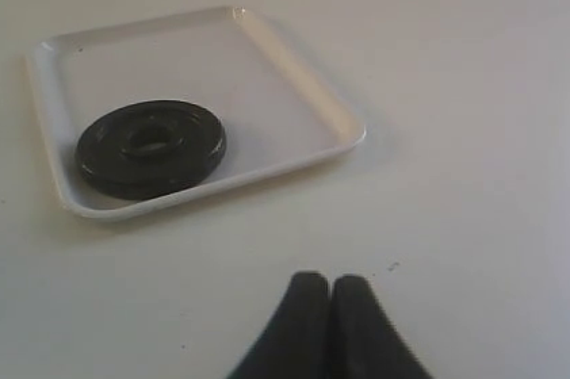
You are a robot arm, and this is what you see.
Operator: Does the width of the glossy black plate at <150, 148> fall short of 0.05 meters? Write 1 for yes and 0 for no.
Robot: 0
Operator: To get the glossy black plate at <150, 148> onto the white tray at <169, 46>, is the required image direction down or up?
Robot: up
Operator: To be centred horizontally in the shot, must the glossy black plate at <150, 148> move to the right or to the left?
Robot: right
